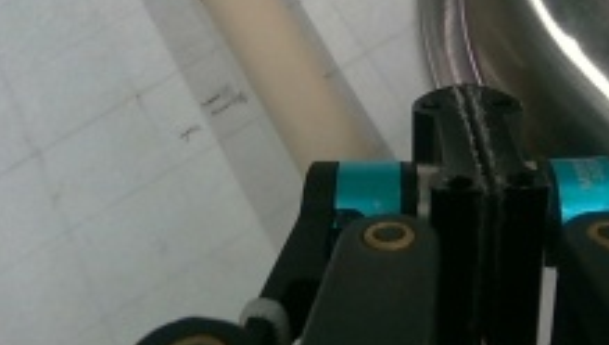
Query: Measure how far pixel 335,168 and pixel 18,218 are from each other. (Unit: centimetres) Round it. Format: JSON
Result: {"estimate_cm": 9}
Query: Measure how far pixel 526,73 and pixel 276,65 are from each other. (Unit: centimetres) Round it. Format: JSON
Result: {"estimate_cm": 5}
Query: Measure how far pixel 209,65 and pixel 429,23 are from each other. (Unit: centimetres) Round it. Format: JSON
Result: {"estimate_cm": 5}
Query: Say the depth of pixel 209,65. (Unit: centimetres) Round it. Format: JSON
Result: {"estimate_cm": 14}
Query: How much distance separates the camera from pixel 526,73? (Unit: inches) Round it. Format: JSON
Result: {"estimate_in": 5}
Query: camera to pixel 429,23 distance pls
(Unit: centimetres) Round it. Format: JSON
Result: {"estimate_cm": 13}
